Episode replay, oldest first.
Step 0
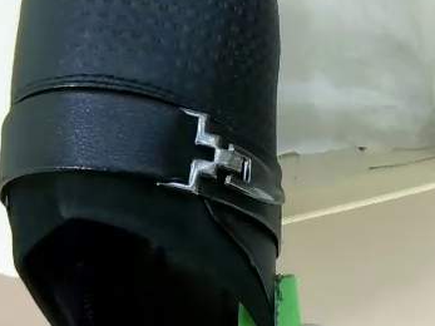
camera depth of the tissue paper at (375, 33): 30.4 centimetres
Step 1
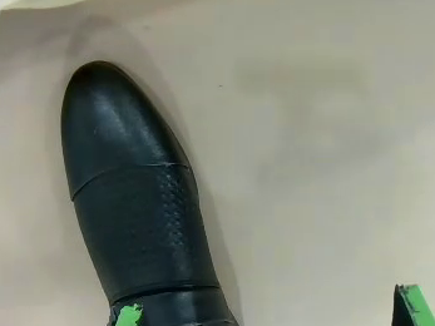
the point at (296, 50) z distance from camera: 28.9 centimetres
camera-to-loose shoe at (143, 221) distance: 26.9 centimetres
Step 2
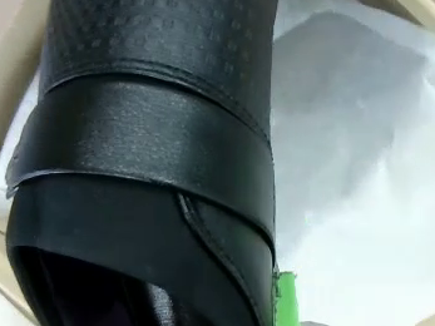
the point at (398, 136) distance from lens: 22.0 centimetres
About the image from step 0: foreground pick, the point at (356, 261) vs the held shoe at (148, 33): the held shoe at (148, 33)
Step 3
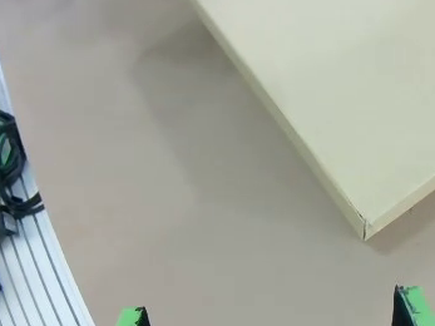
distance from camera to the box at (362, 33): 35.4 centimetres
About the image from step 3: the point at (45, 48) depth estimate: 62.7 centimetres
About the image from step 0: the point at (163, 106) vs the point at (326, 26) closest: the point at (163, 106)
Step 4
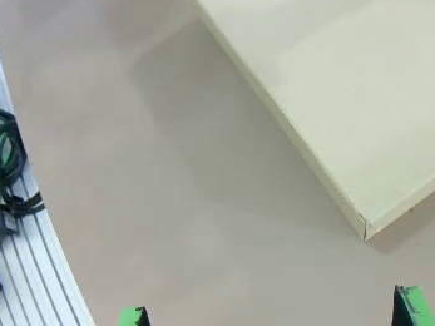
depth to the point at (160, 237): 49.0 centimetres
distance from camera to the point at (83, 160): 54.9 centimetres
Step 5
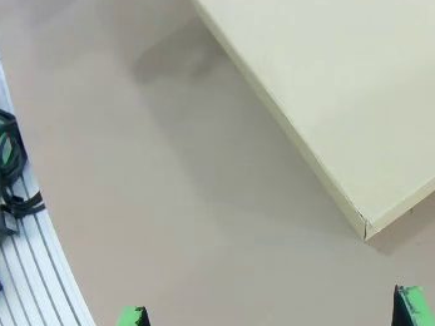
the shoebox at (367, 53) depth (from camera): 34.8 centimetres
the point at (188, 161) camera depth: 50.4 centimetres
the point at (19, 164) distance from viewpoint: 75.8 centimetres
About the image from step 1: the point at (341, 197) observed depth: 32.5 centimetres
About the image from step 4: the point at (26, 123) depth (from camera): 59.8 centimetres
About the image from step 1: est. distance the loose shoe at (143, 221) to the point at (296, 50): 14.5 centimetres
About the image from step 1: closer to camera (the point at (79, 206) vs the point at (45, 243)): the point at (79, 206)
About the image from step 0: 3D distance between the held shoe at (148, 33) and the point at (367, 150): 24.5 centimetres
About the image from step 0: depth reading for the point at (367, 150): 32.0 centimetres
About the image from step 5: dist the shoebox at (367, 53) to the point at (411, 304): 27.6 centimetres
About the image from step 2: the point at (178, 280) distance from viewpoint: 8.6 centimetres
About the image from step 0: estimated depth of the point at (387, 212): 37.5 centimetres
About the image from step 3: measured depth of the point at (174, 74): 54.2 centimetres
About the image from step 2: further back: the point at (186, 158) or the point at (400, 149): the point at (400, 149)
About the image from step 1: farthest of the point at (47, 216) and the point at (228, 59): the point at (47, 216)
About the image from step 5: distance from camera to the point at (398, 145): 32.1 centimetres
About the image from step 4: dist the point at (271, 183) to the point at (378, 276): 14.4 centimetres
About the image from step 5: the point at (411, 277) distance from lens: 39.8 centimetres
